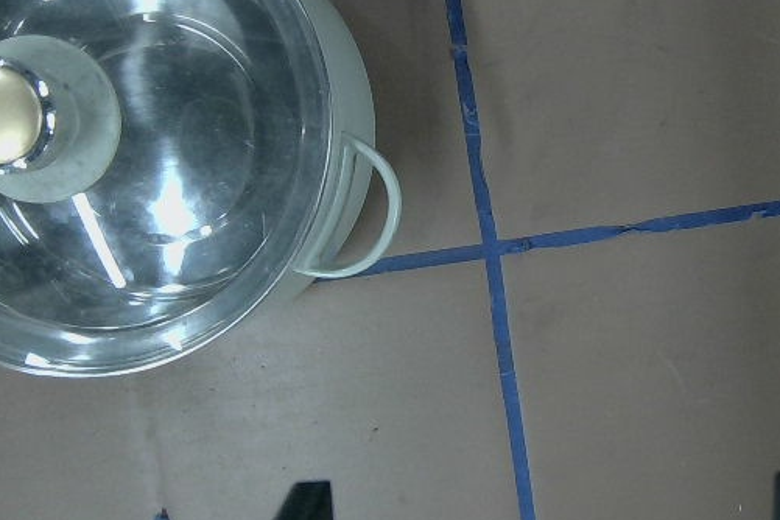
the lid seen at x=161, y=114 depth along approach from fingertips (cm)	28
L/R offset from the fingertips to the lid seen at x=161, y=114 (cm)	21 left
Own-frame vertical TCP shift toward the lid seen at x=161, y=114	up
